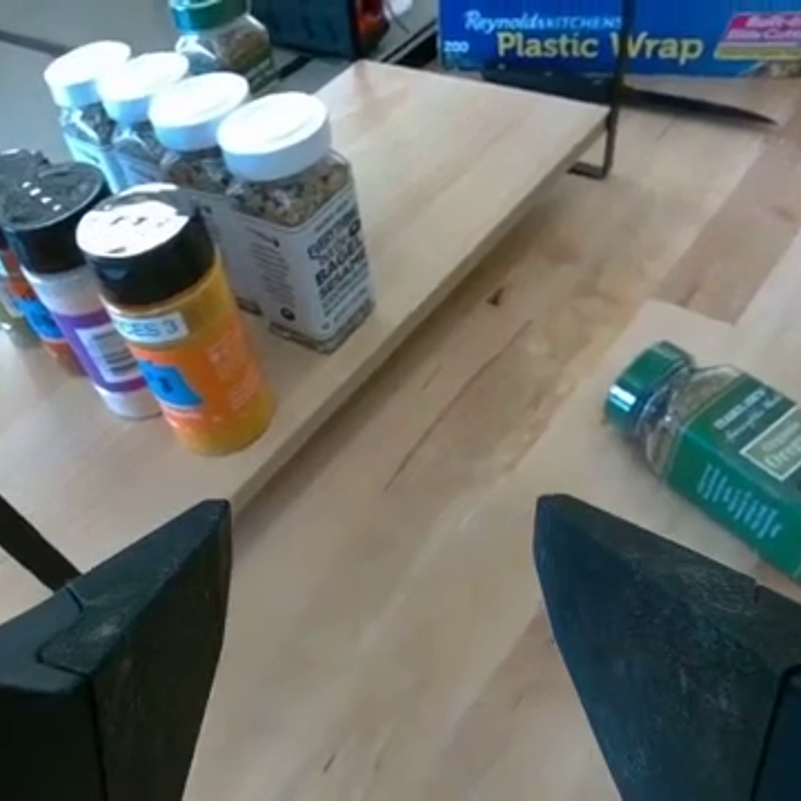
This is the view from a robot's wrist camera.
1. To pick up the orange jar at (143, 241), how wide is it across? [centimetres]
roughly 4.3 cm
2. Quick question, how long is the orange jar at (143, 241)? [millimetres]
roughly 115 mm
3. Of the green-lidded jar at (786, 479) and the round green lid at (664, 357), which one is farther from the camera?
the round green lid
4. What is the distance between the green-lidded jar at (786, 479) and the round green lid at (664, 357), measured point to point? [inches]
roughly 2.8 in
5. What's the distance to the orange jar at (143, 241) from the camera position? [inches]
roughly 9.5 in
